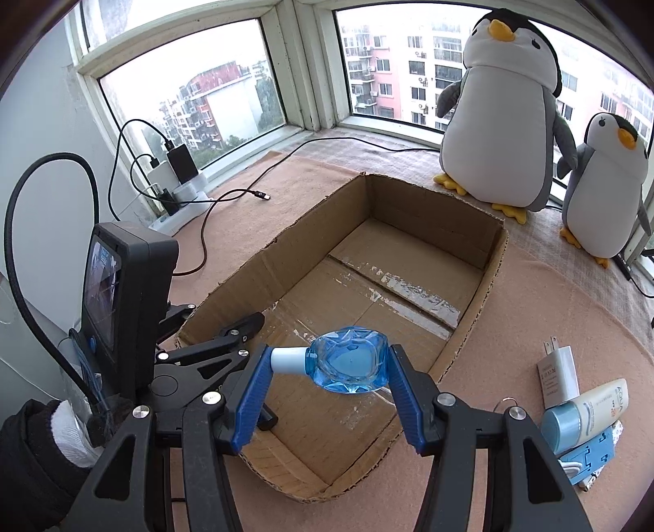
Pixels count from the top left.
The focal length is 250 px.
[request] The open cardboard box @ (497, 261) is how far from the camera? In mm, please. A rough figure will do. Format: JSON
[reply] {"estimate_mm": 168}
[request] What distance is the point at (147, 278) from the camera at? In mm, please. A rough figure will do. Format: JSON
[reply] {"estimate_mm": 91}
[request] What distance separates the open cardboard box @ (497, 261) from the point at (161, 123)? In mm, please. A rough figure will do. Format: JSON
[reply] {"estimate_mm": 567}
[request] Please determine whether the point at (290, 386) is closer to the camera than the point at (161, 123). Format: JSON
[reply] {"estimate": true}
[request] Measured from the camera, is the point at (213, 360) farther than the point at (492, 114)? Format: JSON
[reply] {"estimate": false}
